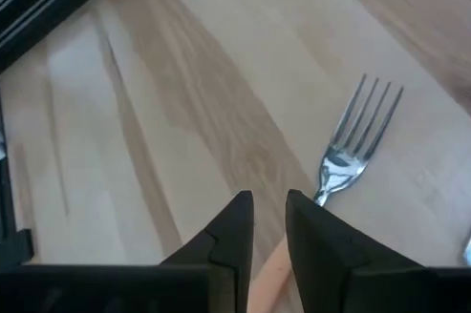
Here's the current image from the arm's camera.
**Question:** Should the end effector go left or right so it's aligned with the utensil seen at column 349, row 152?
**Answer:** Right.

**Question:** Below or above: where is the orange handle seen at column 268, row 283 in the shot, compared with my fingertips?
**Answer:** Below.

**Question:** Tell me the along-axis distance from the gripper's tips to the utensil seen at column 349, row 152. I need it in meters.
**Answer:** 0.067 m.

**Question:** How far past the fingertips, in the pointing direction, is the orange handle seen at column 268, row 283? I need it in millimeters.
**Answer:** 35 mm.

